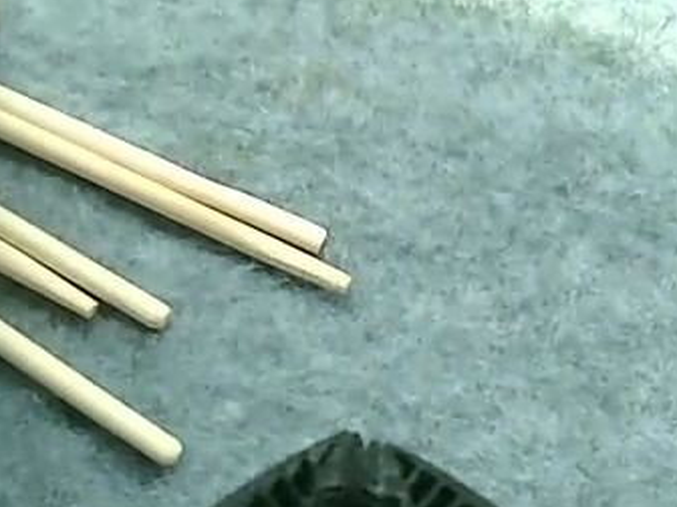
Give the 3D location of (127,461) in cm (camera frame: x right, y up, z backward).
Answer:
(-4.1, -4.1, -18.0)

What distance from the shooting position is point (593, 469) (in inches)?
7.37

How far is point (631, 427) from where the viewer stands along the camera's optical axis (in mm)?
191

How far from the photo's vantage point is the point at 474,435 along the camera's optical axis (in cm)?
18.7

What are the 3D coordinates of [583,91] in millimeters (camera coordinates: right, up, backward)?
(60, 40, -220)

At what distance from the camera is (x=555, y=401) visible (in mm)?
192

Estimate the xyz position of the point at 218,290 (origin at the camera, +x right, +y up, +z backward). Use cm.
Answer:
(-2.5, -0.8, -19.4)

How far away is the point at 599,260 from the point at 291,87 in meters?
0.081

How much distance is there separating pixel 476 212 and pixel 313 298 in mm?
43

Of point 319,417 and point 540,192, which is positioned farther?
point 540,192

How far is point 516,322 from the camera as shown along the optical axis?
19.7 centimetres

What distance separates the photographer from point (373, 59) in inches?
8.56

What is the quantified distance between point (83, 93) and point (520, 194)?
0.100 m

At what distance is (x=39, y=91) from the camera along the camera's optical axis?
0.206 metres

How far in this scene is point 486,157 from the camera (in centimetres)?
21.1

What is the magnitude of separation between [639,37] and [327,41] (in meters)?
0.079

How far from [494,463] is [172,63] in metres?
0.114

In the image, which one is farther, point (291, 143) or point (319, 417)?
point (291, 143)

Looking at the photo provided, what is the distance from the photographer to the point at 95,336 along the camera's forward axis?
0.617 feet

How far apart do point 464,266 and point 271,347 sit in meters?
0.046
